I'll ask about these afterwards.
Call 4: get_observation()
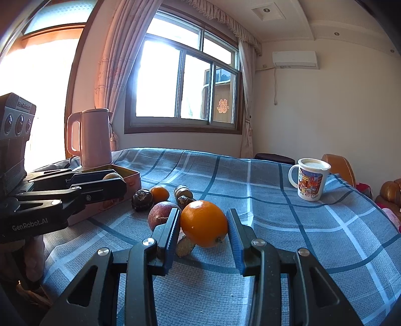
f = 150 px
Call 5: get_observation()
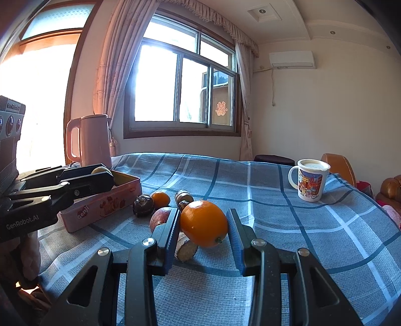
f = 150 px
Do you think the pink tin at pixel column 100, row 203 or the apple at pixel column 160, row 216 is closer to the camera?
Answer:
the apple
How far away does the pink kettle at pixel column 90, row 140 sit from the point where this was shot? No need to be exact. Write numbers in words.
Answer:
eighteen inches
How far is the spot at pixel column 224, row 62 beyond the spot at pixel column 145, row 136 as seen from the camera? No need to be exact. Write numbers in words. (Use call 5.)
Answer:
twenty-nine inches
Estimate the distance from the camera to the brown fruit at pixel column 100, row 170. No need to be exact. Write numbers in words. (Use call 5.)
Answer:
five inches
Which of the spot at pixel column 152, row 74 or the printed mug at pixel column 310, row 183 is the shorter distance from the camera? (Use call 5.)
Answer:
the printed mug at pixel column 310, row 183
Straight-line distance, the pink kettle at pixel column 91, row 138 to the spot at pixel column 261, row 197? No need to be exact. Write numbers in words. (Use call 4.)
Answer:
twenty-three inches
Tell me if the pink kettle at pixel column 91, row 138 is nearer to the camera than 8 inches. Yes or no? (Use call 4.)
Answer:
no
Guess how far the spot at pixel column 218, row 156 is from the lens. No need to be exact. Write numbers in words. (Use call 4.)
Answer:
twenty-one inches
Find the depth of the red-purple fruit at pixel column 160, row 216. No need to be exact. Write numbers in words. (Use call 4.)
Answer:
seven inches
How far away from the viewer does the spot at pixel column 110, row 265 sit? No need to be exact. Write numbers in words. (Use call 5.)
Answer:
two inches
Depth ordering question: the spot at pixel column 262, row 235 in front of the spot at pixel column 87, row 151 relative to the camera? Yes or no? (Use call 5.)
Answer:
yes
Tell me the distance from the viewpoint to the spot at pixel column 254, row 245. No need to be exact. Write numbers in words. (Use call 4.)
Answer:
three inches
